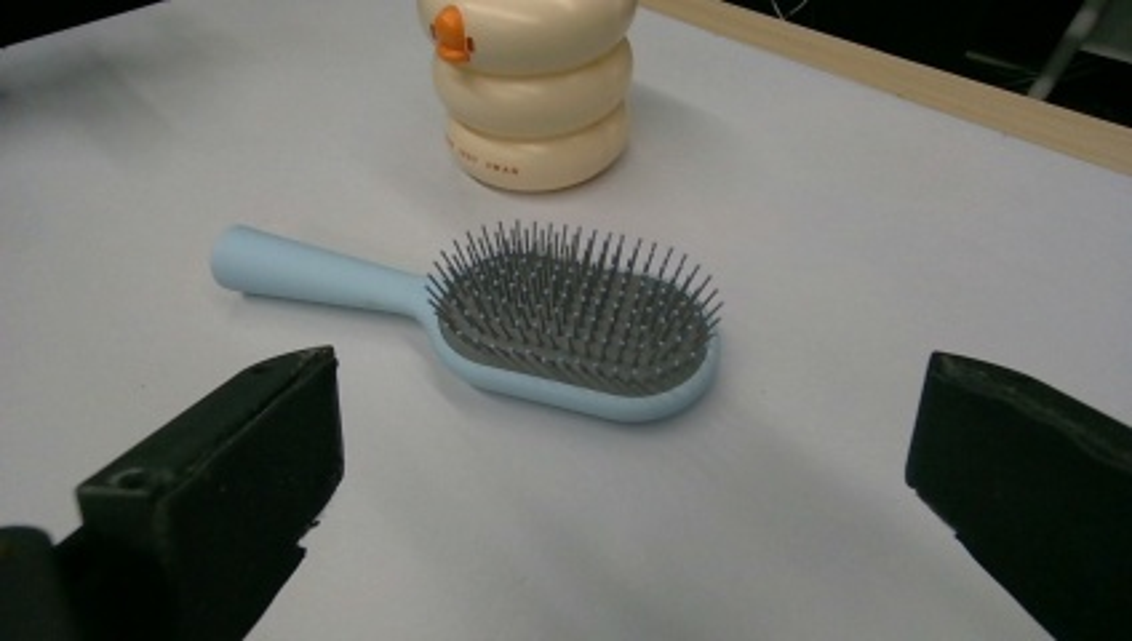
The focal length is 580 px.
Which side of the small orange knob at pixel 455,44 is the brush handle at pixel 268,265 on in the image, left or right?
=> left
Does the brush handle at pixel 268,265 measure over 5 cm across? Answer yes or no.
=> No.
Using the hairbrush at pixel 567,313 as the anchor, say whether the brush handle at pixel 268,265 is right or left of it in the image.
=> left
